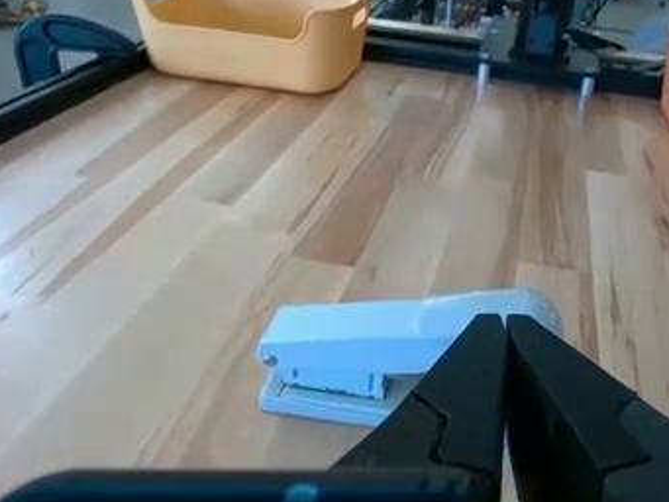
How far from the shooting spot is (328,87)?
0.583m

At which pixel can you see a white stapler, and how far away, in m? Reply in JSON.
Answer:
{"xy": [383, 355], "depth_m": 0.245}

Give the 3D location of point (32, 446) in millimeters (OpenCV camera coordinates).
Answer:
(-108, 72, 258)

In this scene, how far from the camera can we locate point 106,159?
468 mm

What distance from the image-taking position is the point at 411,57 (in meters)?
0.669

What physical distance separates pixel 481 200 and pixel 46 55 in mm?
419

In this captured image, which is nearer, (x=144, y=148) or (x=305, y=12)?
(x=144, y=148)

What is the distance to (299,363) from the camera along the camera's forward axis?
0.257 m

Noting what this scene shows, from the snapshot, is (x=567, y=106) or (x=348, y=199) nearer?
(x=348, y=199)

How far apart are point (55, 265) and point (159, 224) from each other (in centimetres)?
5.9

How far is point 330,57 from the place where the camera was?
56.8 centimetres

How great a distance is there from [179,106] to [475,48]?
32.4cm

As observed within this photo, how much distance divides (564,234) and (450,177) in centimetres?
9.8

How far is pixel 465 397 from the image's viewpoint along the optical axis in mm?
72

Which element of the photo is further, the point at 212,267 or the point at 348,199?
the point at 348,199

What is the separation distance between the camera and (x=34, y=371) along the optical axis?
292 millimetres

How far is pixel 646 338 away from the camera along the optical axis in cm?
29.6

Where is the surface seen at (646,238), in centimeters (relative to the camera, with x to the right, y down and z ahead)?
(19.8, -0.8, 37.6)
